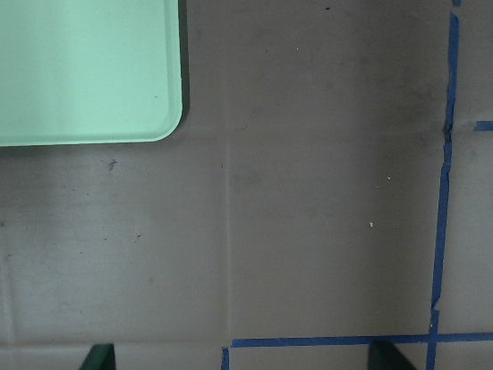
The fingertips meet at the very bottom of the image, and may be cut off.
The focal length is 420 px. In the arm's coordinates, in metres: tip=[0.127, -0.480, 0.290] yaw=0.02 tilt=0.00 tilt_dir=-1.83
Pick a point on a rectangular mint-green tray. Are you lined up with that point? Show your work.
Rectangular mint-green tray: at (37, 59)
Going straight down, the gripper lands at: (222, 227)
Gap right in the image: about -0.182 m
Gap up in the image: about 0.179 m
Image right, in the arm's axes = (cos(yaw), sin(yaw)) = (cos(0.02), sin(0.02)) = (1.000, 0.020)
Image up, in the arm's axes = (-sin(yaw), cos(yaw)) = (-0.020, 1.000)
Move = gap right * image right + gap up * image up = -0.182 * (1.000, 0.020) + 0.179 * (-0.020, 1.000) = (-0.186, 0.175) m
New position = tip + move = (0.127, -0.480) + (-0.186, 0.175) = (-0.059, -0.305) m
Distance to move = sqrt((-0.186)^2 + 0.175^2) = 0.255 m
Lined up (within 0.02 m)? 0.255 >= 0.02, so no
